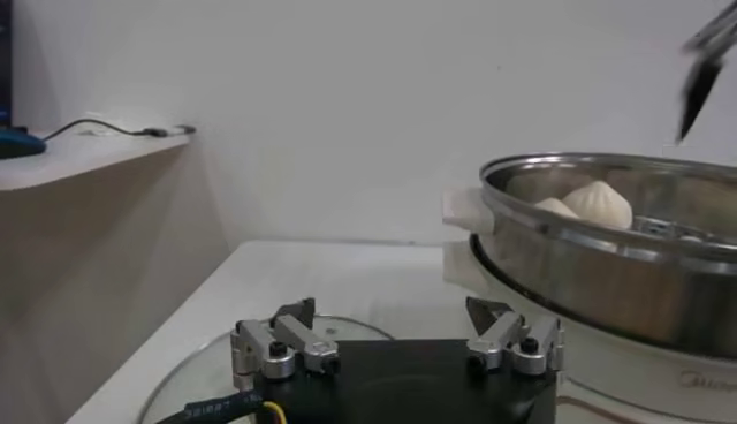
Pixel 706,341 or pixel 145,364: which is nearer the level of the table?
pixel 145,364
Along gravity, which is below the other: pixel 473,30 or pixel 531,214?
pixel 531,214
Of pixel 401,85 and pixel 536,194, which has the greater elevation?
pixel 401,85
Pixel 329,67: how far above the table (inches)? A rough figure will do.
approximately 13 inches
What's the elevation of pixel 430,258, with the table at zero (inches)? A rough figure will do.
approximately 0 inches
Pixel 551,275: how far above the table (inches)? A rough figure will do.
approximately 7 inches
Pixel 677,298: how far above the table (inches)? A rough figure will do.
approximately 7 inches
